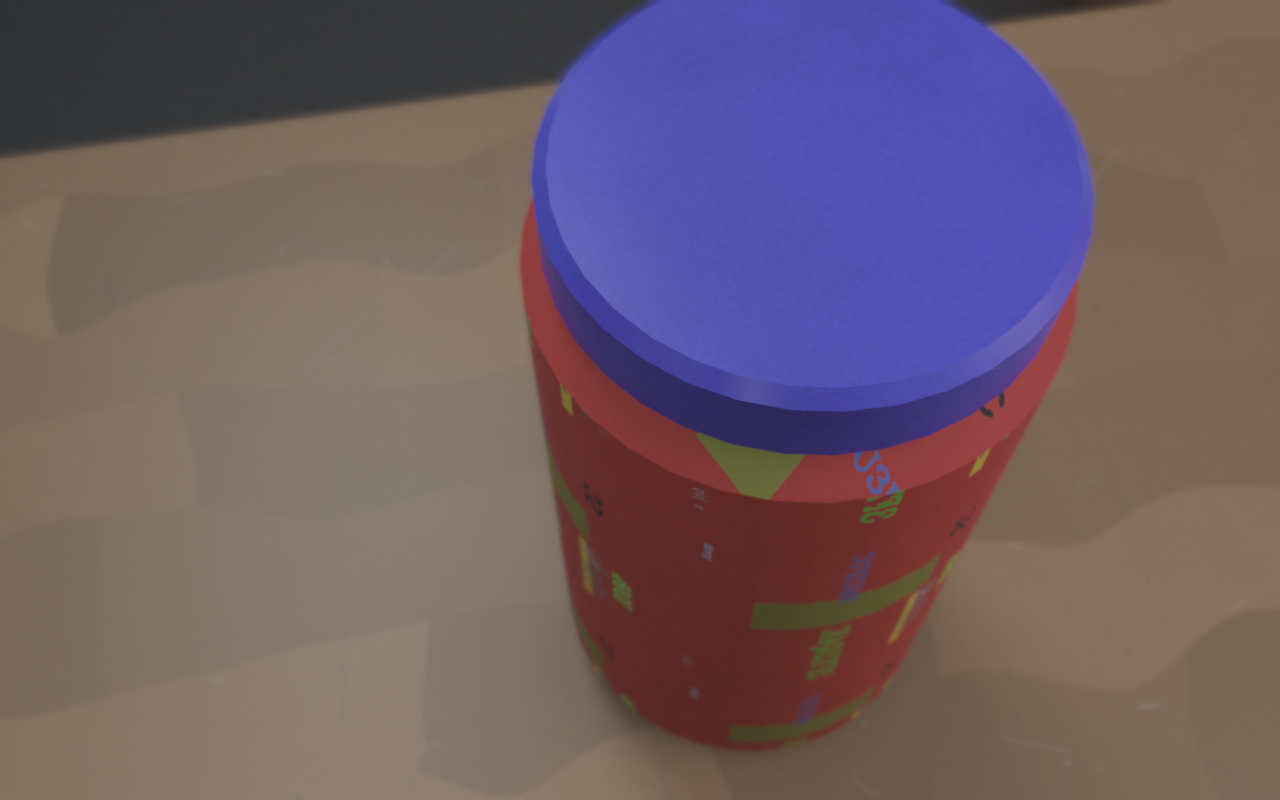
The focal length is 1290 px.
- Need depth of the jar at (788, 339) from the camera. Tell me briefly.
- The jar at (788, 339) sits 5.9 inches from the camera.
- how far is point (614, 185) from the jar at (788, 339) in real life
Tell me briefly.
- The estimated distance from point (614, 185) to the jar at (788, 339) is 1.2 inches.
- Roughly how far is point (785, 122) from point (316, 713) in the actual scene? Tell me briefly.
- The actual distance between point (785, 122) and point (316, 713) is close to 6.9 inches.
